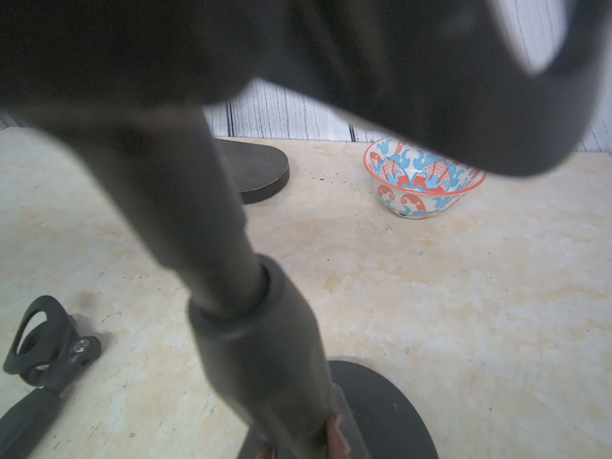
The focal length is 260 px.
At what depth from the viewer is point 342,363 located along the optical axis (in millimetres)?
174

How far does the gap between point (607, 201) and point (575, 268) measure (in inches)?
5.04

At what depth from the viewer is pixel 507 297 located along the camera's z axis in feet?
0.713

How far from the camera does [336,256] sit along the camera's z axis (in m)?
0.259

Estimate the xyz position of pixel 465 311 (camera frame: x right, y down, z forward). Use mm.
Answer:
(131, 64, 210)

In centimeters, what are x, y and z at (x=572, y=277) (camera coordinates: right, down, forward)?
(23.6, 4.0, 22.9)

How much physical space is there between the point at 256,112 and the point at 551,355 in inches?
19.52

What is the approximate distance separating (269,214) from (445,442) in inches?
9.63

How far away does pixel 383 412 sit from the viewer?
151 millimetres

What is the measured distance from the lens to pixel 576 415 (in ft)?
0.517

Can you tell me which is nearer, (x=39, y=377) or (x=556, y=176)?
(x=39, y=377)

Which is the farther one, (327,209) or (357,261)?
(327,209)

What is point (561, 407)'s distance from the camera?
0.528 feet

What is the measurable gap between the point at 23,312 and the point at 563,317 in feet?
1.535

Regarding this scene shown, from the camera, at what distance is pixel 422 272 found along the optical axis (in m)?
0.240

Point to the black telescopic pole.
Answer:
(255,349)

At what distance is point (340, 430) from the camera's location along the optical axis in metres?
0.068

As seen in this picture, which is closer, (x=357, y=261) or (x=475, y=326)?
(x=475, y=326)
